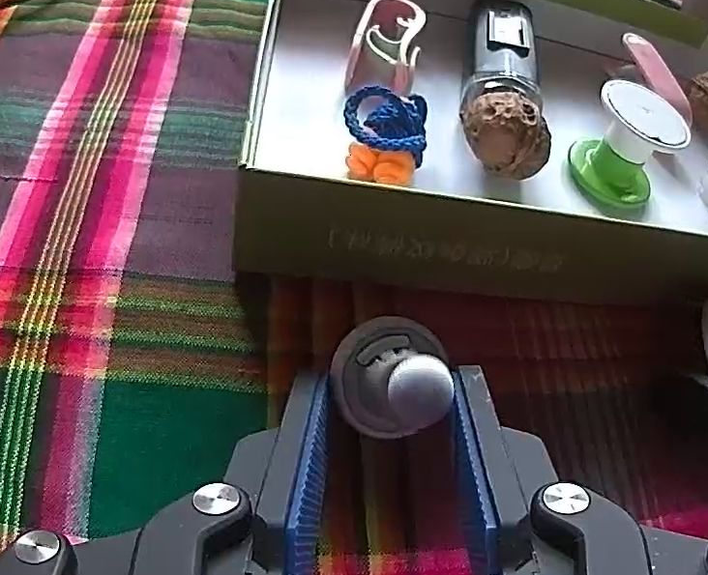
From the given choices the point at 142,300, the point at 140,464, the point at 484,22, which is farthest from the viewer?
the point at 484,22

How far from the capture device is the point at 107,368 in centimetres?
12.6

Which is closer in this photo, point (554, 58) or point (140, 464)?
point (140, 464)

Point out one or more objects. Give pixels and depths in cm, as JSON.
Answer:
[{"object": "plaid cloth", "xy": [2, 253], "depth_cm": 13.5}, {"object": "tray", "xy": [533, 253], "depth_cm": 13.9}, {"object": "grey knob", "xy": [389, 378], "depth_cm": 11.0}]

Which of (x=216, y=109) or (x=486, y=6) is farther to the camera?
(x=486, y=6)

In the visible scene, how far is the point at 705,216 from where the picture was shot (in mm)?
196

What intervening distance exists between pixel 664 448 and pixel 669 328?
0.041 meters

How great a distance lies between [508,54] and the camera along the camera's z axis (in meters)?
0.187

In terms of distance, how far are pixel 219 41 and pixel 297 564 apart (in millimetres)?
180

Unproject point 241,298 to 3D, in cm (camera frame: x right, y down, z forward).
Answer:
(-2.7, 0.3, 14.2)

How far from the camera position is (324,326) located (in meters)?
0.142

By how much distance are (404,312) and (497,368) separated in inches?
1.07

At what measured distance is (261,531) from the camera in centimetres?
7.7

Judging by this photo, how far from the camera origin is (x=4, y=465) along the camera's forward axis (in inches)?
4.26

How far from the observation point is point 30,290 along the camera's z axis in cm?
13.2

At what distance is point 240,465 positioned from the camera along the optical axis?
0.302ft

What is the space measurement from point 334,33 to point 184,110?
71mm

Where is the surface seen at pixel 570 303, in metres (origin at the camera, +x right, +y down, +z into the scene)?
(0.060, 0.005, 0.159)
